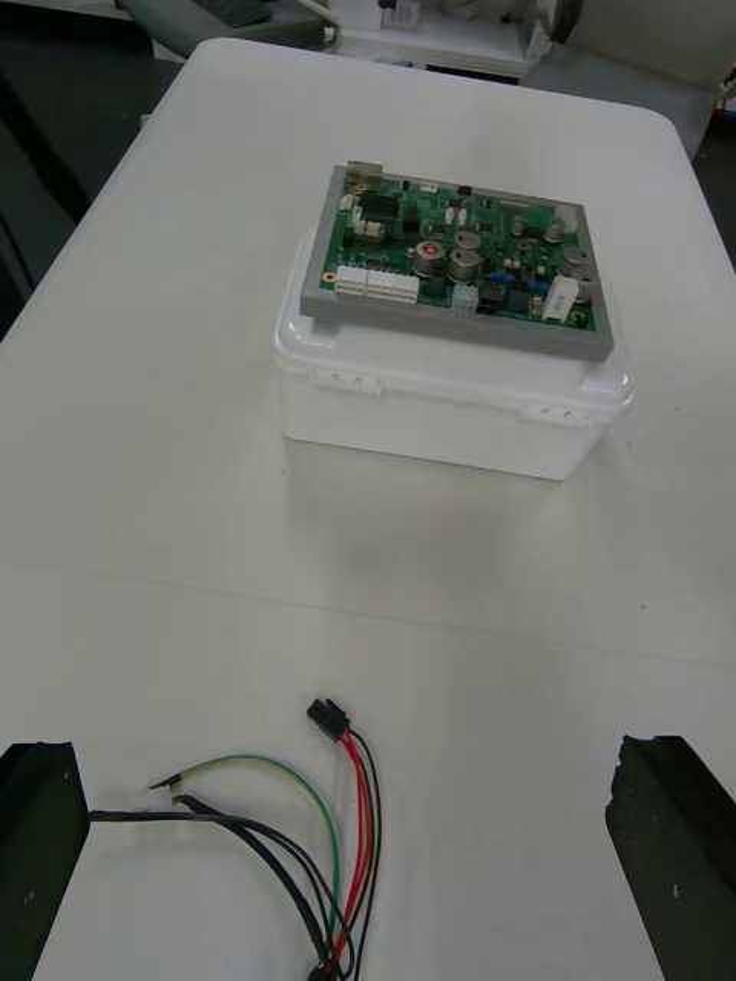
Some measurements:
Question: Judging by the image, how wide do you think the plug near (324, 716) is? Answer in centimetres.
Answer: 1.7 cm

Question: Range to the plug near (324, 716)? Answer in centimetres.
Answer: 35.7 cm

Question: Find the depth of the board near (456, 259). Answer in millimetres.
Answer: 378 mm

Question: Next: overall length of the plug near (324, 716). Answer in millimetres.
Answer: 25 mm

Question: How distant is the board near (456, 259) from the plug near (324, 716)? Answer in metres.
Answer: 0.293 m

